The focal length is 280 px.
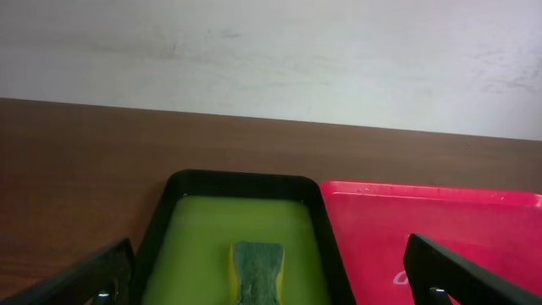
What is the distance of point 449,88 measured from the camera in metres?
0.621

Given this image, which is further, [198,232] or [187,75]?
[187,75]

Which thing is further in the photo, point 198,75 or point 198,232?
point 198,75

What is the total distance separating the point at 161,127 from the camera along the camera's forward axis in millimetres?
539

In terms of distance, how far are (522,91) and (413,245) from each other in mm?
784

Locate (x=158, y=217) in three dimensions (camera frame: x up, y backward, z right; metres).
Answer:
(-0.068, -0.291, -0.120)

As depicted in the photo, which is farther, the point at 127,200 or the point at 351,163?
the point at 351,163

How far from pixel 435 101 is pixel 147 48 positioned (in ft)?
2.101

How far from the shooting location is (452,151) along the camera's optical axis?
594mm

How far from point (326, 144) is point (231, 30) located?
0.293 m

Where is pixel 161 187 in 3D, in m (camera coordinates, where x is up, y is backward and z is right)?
(-0.048, -0.381, -0.154)

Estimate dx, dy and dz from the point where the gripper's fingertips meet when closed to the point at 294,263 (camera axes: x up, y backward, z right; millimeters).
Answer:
(-84, -196, 25)

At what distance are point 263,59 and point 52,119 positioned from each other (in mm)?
423

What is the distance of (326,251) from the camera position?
294 mm

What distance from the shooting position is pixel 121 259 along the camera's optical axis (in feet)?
0.287

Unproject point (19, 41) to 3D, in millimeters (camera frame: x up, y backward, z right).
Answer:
(215, -524, -486)

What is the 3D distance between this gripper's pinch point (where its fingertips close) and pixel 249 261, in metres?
0.179

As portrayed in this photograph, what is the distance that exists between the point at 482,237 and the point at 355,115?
35.4 cm

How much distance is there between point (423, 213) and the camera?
1.284 ft

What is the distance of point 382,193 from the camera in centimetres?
41.8

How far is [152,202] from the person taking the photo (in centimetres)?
35.5

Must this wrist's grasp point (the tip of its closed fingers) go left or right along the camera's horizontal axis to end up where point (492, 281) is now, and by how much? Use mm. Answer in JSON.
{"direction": "right", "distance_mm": 51}

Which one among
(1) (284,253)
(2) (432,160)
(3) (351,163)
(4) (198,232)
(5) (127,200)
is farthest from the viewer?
(2) (432,160)

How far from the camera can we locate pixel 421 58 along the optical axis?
0.584m

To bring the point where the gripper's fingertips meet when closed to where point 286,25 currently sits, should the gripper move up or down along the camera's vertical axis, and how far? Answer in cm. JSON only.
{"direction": "up", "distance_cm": 28.4}

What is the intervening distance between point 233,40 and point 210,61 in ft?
0.210

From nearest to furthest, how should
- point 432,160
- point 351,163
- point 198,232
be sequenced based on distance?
point 198,232, point 351,163, point 432,160
